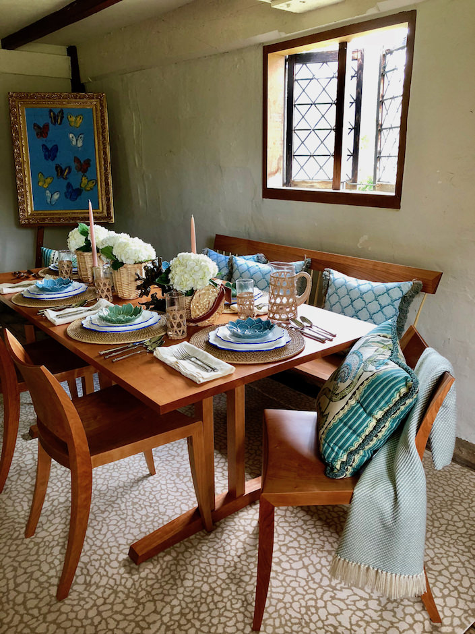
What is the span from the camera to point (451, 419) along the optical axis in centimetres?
148

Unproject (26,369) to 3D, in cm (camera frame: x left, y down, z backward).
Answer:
(68, 17, -164)

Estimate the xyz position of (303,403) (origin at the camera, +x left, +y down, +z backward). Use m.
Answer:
(-0.40, 0.53, -3.09)

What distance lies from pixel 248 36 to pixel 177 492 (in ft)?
8.91

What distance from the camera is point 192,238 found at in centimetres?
208

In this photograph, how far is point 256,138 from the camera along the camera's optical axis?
3430 mm

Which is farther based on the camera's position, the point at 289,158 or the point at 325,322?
the point at 289,158

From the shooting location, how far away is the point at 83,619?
1.64 metres

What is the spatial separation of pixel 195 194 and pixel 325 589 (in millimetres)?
3069

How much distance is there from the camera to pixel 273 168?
11.3 feet

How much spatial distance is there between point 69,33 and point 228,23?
184 centimetres

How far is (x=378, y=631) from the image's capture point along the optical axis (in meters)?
1.58

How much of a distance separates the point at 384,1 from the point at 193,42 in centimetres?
158

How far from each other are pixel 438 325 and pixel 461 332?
0.13 metres

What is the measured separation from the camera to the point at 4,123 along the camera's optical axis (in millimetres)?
4738

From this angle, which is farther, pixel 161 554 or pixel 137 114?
pixel 137 114

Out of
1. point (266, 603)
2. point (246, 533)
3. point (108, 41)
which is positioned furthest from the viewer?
point (108, 41)

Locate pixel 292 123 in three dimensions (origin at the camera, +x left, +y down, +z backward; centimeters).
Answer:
(-37, -132, -345)

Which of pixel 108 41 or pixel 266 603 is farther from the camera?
pixel 108 41

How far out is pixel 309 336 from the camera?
6.57 feet

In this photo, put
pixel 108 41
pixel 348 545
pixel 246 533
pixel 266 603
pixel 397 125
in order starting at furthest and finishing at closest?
1. pixel 108 41
2. pixel 397 125
3. pixel 246 533
4. pixel 266 603
5. pixel 348 545

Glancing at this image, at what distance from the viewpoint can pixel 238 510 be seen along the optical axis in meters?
2.14

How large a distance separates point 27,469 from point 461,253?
2351mm
